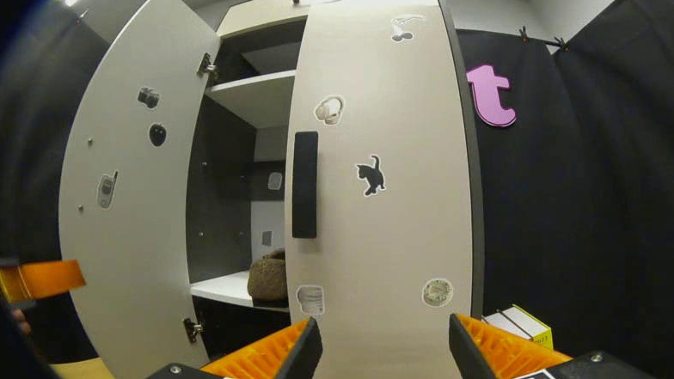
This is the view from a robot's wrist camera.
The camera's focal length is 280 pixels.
Is pixel [580, 307] in front of the dark vertical handle at [304, 184], as seen from the camera? Write 1 for yes and 0 for no. -> 0
Is pixel [339, 45] in front of pixel [254, 106], as seen from the camera? Write 1 for yes and 0 for no. -> 1
Is the black cat at [370, 175] in front of pixel [211, 63], as seen from the camera? Write 1 for yes and 0 for no. -> 1
Is the shoe at [268, 275] in front of pixel [269, 53], as seen from the camera? Write 1 for yes and 0 for no. -> 1
Is pixel [386, 103] in front of pixel [552, 71], as seen from the camera? Write 1 for yes and 0 for no. -> 1
Between the dark vertical handle at [304, 184] and the shoe at [268, 275], how far is it (inches)? Use a full sentence. -> The Euclidean distance from the shoe at [268, 275] to the dark vertical handle at [304, 184] measures 7 in.
